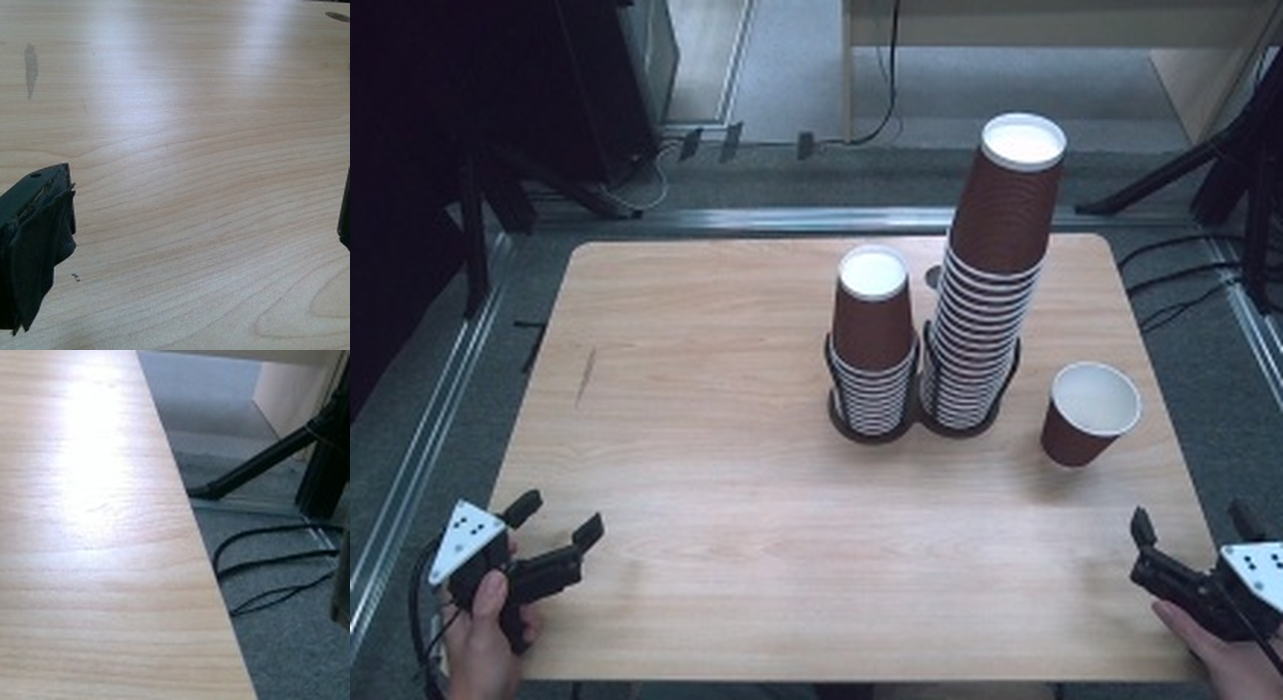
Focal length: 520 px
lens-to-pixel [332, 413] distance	1.476 meters.
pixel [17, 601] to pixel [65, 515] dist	0.060 meters.
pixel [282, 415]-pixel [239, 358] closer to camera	Pixel [239, 358].
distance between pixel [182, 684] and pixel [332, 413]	1.410 meters.
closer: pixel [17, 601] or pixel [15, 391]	Pixel [17, 601].
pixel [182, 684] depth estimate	0.167 meters.
